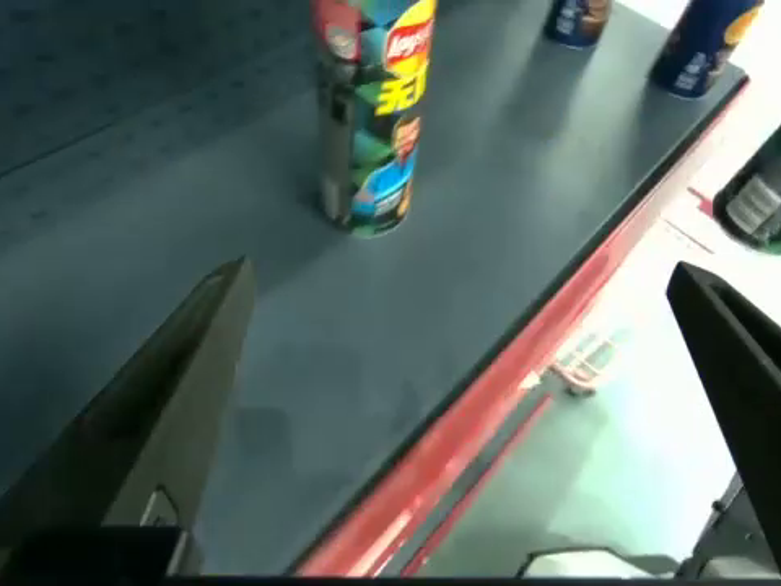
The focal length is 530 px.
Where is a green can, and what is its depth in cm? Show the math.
Pixel: (373, 121)
Opposite edges: (321, 118), (420, 118)
Apparent size = 420 − 321 = 99 px
True size ≈ 5.9 cm
Distance from the camera = focal length × true size / apparent size = 530 × 5.9 / 99 = 31.6 cm
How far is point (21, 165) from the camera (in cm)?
33.6
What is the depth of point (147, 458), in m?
0.079
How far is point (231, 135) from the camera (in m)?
0.451
